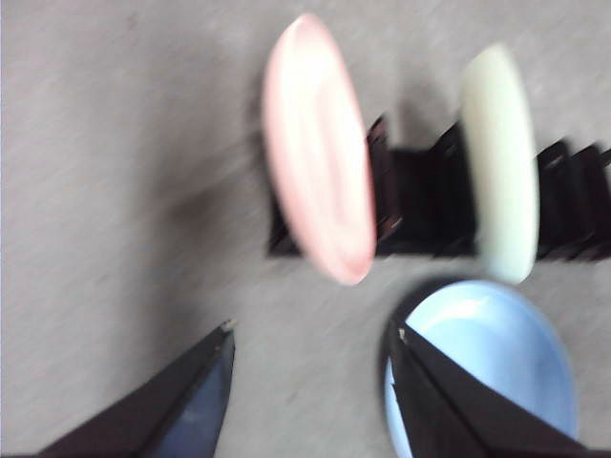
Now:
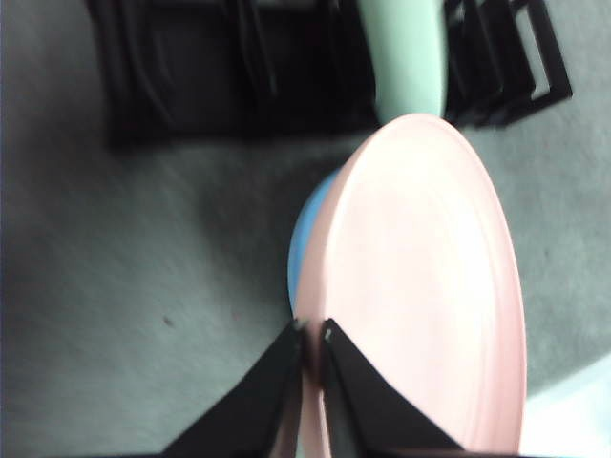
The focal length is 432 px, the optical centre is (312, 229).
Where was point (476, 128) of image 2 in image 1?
[567, 260]
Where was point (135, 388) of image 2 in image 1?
[265, 445]
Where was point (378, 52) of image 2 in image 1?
[482, 209]
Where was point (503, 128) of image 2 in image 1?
[593, 263]
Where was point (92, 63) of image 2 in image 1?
[266, 193]
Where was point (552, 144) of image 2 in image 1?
out of view
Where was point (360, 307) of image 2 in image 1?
hidden
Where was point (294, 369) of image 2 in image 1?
on the gripper
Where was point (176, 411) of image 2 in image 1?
out of view
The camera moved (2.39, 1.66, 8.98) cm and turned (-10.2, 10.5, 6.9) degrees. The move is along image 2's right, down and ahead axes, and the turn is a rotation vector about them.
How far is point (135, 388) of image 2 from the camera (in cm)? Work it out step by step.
In image 1: (265, 445)
Lens distortion: small
Corrected for the turn = (265, 445) rotated by (10.2, -10.5, -6.9) degrees = (210, 369)
Disparity in x = 210 - 135 = 75 px
Pixels from centre = 210 - 312 = -102 px
Depth = (focal length × move right - pixels from centre × move ahead) / disparity = (432 × 2.39 - (-102) × 8.98) / 75 = (1032.48 - (-915.96)) / 75 = 1948.44 / 75 = 26.0 cm
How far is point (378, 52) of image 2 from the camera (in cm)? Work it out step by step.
In image 1: (482, 209)
Lens distortion: small
Corrected for the turn = (482, 209) rotated by (10.2, -10.5, -6.9) degrees = (391, 118)
Disparity in y = 118 - 52 = 66 px
Pixels from centre = 118 - 229 = -111 px
Depth = (focal length × move down - pixels from centre × move ahead) / disparity = (432 × 1.66 - (-111) × 8.98) / 66 = (717.12 - (-996.78)) / 66 = 1713.9 / 66 = 26.0 cm
